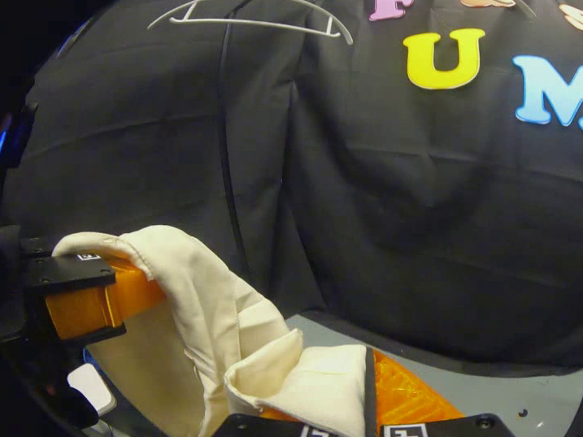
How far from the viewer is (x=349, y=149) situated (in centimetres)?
88.7

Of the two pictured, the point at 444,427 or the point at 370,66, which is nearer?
the point at 444,427

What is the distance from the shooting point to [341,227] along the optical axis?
961 mm

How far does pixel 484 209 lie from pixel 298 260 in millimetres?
783

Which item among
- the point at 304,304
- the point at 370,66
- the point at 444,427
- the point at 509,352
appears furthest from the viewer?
the point at 304,304

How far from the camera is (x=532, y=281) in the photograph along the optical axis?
0.490m

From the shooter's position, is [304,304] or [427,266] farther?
[304,304]

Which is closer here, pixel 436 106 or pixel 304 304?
pixel 436 106

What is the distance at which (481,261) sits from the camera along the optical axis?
0.613 metres

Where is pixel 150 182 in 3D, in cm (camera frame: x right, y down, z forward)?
(-54.5, -16.1, 87.6)

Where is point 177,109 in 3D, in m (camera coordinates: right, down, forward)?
(-0.448, -0.453, 0.824)

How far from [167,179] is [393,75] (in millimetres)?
892

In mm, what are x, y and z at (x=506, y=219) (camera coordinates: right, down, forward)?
(591, -11, 545)

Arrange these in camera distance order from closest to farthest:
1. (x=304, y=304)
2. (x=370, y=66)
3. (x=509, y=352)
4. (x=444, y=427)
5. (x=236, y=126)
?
1. (x=444, y=427)
2. (x=509, y=352)
3. (x=370, y=66)
4. (x=236, y=126)
5. (x=304, y=304)

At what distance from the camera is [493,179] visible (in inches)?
22.12

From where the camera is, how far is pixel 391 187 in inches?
31.40

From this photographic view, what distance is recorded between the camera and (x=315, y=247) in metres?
1.063

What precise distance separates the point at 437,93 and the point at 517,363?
1100 millimetres

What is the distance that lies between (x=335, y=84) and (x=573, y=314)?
1.250 meters

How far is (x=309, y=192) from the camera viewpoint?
1.026 meters

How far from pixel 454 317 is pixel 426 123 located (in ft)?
2.420

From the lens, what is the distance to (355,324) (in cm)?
100.4

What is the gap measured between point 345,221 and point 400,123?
44.6cm
